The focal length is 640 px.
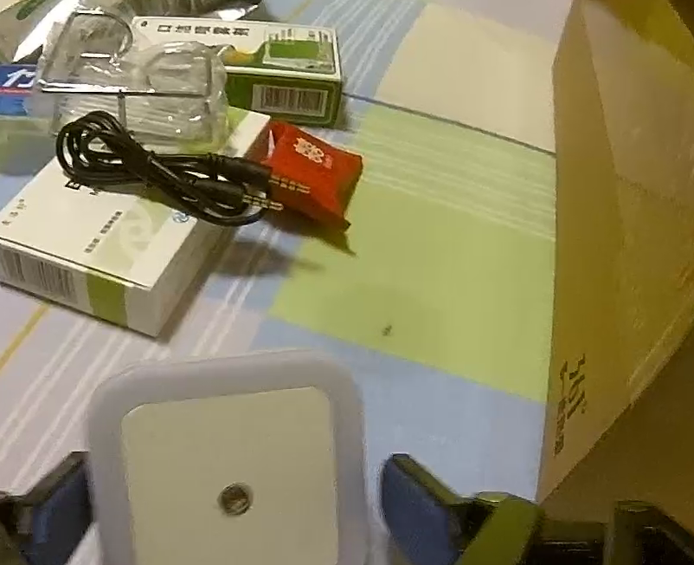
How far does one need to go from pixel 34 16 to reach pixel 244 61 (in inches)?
5.10

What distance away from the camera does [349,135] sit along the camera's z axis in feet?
1.053

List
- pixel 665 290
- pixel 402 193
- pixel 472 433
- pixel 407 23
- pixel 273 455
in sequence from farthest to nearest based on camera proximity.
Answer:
pixel 407 23 > pixel 402 193 > pixel 472 433 > pixel 665 290 > pixel 273 455

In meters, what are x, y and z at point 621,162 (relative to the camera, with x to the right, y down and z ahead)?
(0.094, -0.041, 0.205)

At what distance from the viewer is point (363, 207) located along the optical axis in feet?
0.929

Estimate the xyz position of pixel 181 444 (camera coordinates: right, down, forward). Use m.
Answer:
(-0.028, 0.028, 0.107)

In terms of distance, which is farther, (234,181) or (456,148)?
(456,148)

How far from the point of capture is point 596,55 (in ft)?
0.905

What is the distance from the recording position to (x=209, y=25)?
1.061ft

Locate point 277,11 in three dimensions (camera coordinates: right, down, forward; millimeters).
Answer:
(-42, -183, 412)

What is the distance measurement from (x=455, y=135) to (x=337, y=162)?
90 mm

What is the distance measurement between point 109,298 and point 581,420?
0.153m

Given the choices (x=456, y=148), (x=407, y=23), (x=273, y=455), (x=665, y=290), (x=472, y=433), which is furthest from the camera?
(x=407, y=23)

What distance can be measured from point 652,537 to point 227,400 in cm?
7.3

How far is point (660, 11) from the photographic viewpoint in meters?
0.181

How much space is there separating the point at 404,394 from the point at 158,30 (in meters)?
0.228

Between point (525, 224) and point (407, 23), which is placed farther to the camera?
point (407, 23)

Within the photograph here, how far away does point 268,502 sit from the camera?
0.358 ft

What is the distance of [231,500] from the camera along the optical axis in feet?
0.358

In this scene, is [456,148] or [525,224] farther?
[456,148]

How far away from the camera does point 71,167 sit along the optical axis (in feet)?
0.732

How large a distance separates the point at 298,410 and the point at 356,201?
0.182 metres

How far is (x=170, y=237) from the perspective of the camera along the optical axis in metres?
0.214
